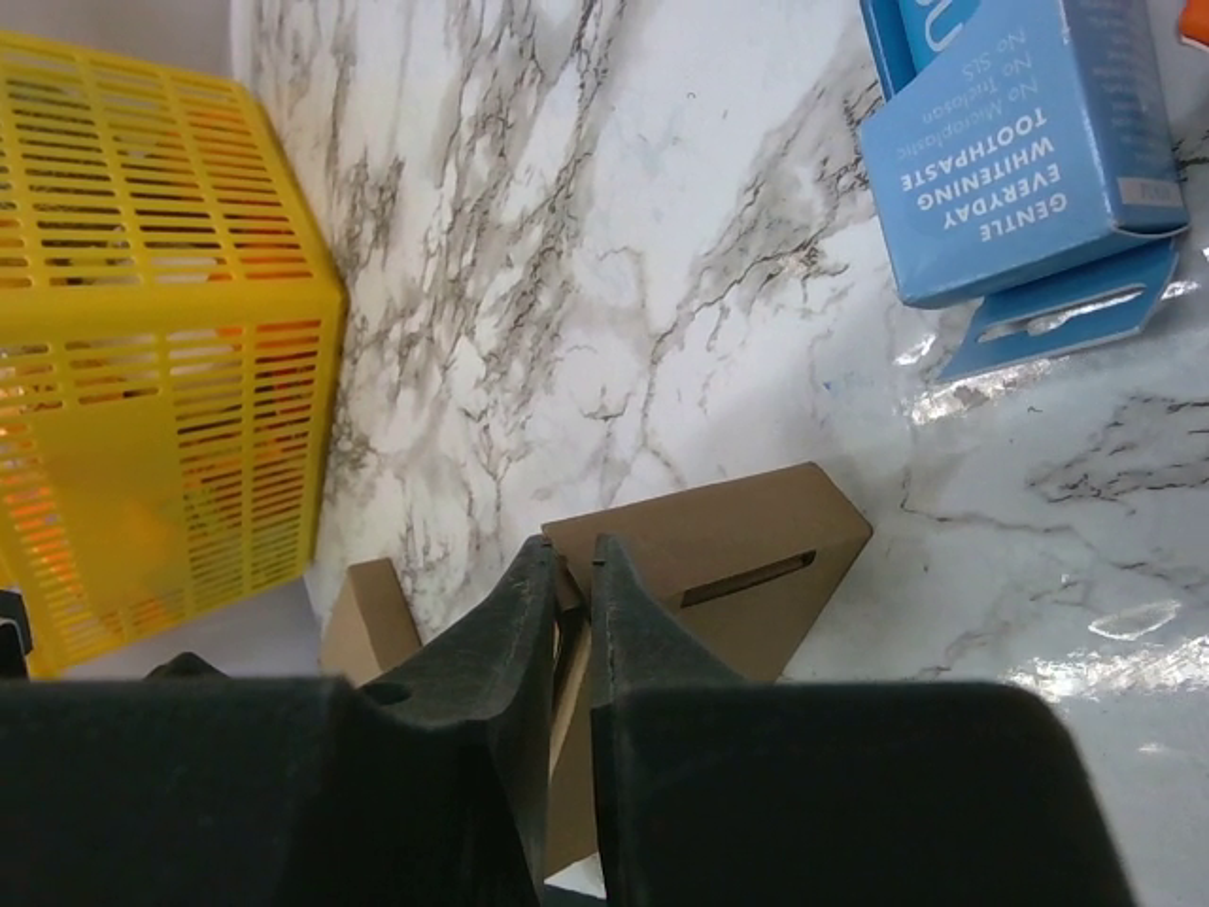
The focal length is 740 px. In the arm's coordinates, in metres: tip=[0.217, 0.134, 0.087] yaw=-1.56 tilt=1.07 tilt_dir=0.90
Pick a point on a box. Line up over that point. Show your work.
Box: pixel (745, 556)
Spot straight below the gripper: (701, 519)
Gap right in the picture ≈ 0.008 m
Gap up in the picture ≈ -0.008 m
Picture right, in the arm's axes = (cos(yaw), sin(yaw)) = (cos(-1.56), sin(-1.56)) = (0.011, -1.000)
Picture up, in the arm's axes = (-sin(yaw), cos(yaw)) = (1.000, 0.011)
Move = gap right * picture right + gap up * picture up = 0.008 * (0.011, -1.000) + (-0.008) * (1.000, 0.011) = (-0.008, -0.008) m
New position = tip + move = (0.217, 0.134) + (-0.008, -0.008) = (0.209, 0.126) m
Distance to move = sqrt((-0.008)^2 + (-0.008)^2) = 0.011 m
Lined up to begin with (within 0.02 m)? 0.011 < 0.02, so yes
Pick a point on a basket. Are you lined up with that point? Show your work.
Basket: pixel (174, 297)
Spot straight below the gripper: (701, 519)
Gap right in the picture ≈ -0.376 m
Gap up in the picture ≈ 0.033 m
Picture right, in the arm's axes = (cos(yaw), sin(yaw)) = (cos(-1.56), sin(-1.56)) = (0.011, -1.000)
Picture up, in the arm's axes = (-sin(yaw), cos(yaw)) = (1.000, 0.011)
Move = gap right * picture right + gap up * picture up = -0.376 * (0.011, -1.000) + 0.033 * (1.000, 0.011) = (0.029, 0.376) m
New position = tip + move = (0.217, 0.134) + (0.029, 0.376) = (0.246, 0.510) m
Distance to move = sqrt(0.029^2 + 0.376^2) = 0.377 m
Lined up (within 0.02 m)? 0.377 >= 0.02, so no
